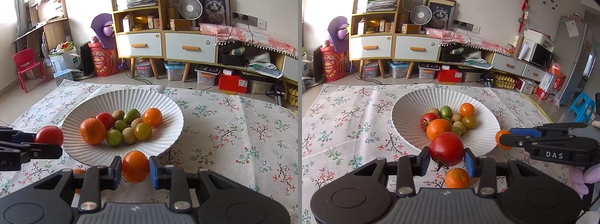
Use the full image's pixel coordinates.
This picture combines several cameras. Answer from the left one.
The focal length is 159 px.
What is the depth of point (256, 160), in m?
0.192
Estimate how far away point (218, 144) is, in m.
0.239
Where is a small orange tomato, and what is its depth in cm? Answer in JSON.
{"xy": [135, 166], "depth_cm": 12.7}
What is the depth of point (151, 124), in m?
0.255
